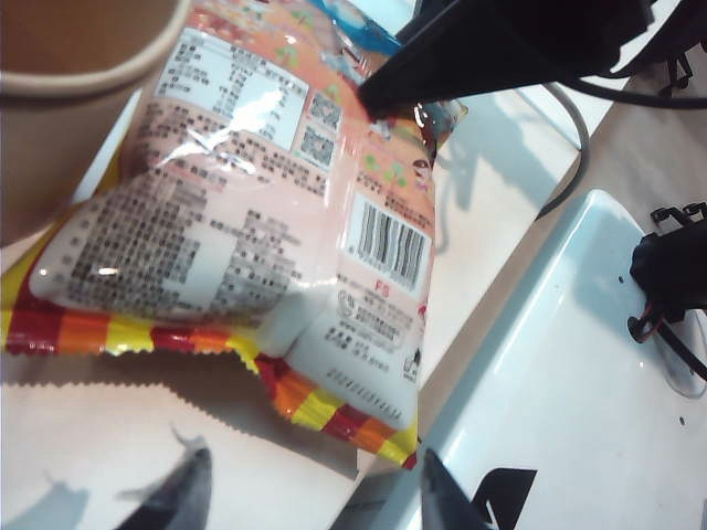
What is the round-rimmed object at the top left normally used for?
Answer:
holding drinks
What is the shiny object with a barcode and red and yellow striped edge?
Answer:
a packaged snack bag
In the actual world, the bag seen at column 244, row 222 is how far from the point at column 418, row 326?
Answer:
7.2 cm
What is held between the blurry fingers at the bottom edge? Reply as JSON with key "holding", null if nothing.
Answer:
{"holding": null}
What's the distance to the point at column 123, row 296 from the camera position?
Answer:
13.0 cm
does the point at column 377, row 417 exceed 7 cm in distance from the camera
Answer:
Yes
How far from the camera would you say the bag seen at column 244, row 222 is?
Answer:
14.3 cm
